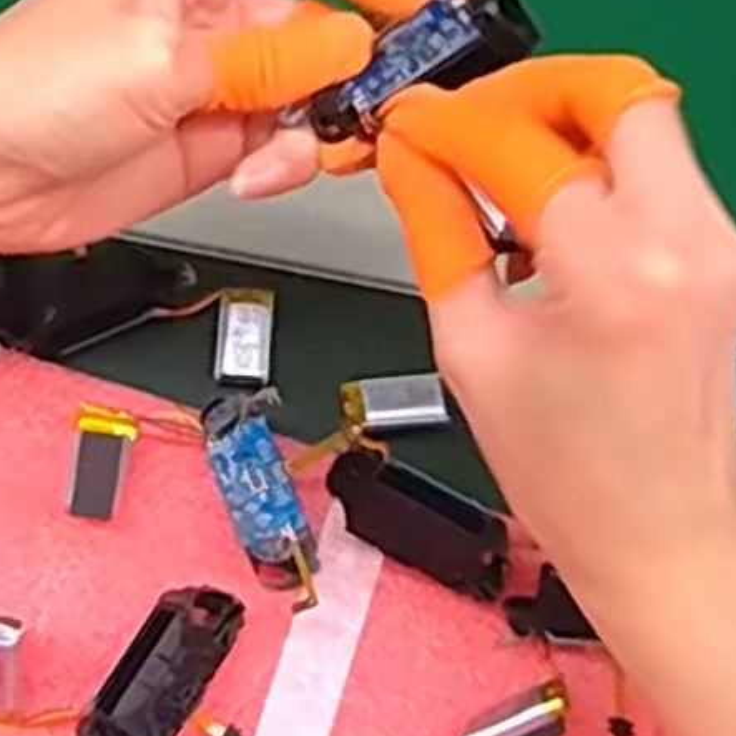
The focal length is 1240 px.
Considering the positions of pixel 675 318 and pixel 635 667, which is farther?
pixel 635 667

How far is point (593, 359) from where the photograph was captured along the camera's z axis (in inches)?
10.11

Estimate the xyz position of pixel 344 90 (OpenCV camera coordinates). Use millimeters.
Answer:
(-6, -66, 299)

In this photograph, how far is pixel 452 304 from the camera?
0.280 metres

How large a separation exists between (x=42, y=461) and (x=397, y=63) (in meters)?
0.155

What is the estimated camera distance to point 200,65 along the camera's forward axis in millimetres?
279

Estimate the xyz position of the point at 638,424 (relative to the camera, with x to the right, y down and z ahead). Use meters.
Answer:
(0.055, 0.012, 0.261)

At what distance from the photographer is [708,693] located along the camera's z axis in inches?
10.93

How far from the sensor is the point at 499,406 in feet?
0.908

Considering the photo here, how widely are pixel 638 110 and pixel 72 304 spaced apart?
17.9 centimetres

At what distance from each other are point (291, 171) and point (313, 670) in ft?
0.459

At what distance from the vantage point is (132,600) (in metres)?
0.347

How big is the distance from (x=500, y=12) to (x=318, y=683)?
0.600ft

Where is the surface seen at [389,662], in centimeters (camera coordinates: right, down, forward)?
(0.6, 8.3, 35.0)

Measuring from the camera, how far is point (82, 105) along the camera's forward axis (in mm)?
272

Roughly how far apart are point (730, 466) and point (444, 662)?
0.363 feet

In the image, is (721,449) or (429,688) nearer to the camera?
(721,449)

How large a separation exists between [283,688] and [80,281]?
5.30 inches

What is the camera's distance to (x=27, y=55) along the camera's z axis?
0.277 m

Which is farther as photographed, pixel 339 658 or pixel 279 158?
pixel 339 658

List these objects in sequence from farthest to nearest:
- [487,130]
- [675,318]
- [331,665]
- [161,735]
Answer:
[331,665] → [161,735] → [487,130] → [675,318]

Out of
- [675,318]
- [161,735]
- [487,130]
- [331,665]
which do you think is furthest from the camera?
[331,665]

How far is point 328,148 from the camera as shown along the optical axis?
0.998ft
